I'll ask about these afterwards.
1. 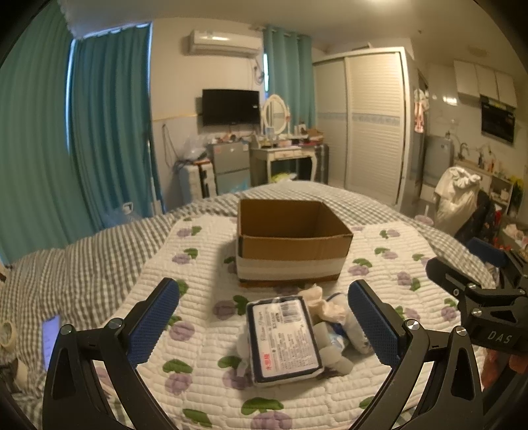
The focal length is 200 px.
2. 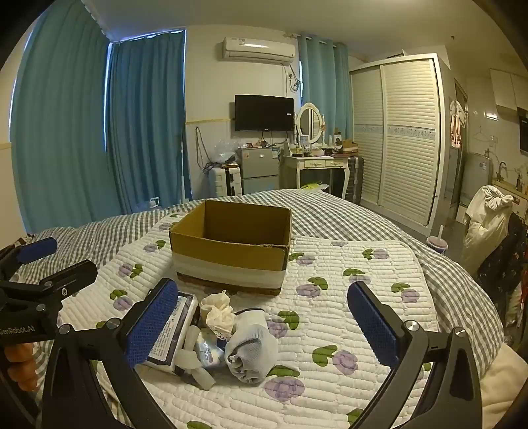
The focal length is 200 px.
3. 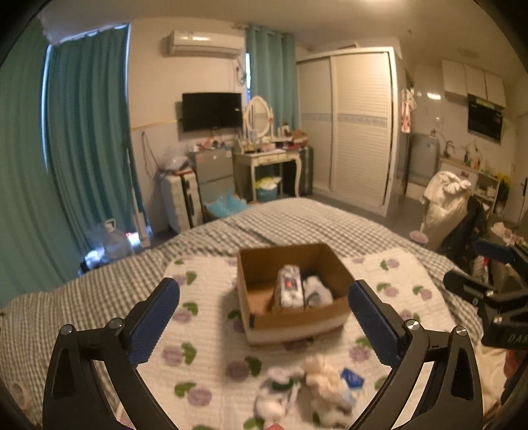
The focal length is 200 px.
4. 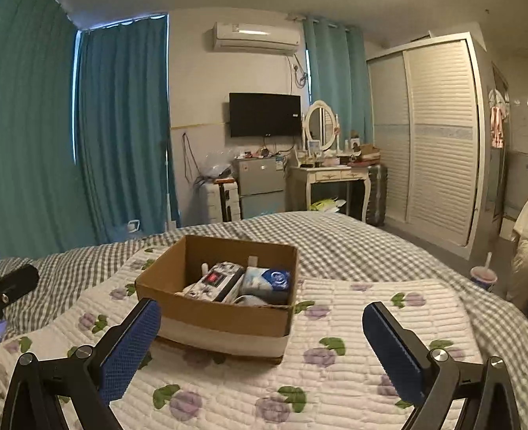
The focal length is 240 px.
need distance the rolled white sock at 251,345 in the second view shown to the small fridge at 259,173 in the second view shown About 1.96 meters.
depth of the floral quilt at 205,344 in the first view It's about 0.28 meters away.
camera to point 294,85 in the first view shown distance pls It's 2.36 meters away.
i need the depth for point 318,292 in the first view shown Around 0.30 meters.
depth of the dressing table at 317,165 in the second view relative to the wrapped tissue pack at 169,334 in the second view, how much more Close to 1.99 meters.
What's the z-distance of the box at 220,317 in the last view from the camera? Somewhere near 0.27 meters.
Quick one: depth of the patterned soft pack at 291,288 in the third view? Its depth is about 0.37 meters.
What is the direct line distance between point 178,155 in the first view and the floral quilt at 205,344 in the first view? ~2.11 meters
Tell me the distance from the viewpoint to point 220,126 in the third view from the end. The depth is 2.08 meters.
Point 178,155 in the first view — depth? I'd estimate 1.99 meters.
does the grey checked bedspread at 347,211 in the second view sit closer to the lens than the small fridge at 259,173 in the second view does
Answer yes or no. Yes.
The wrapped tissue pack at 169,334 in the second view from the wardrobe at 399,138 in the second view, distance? I get 2.63 meters.
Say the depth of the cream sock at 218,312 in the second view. About 0.26 meters.
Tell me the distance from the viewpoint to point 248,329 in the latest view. Point 248,329 in the latest view sits about 0.28 meters away.
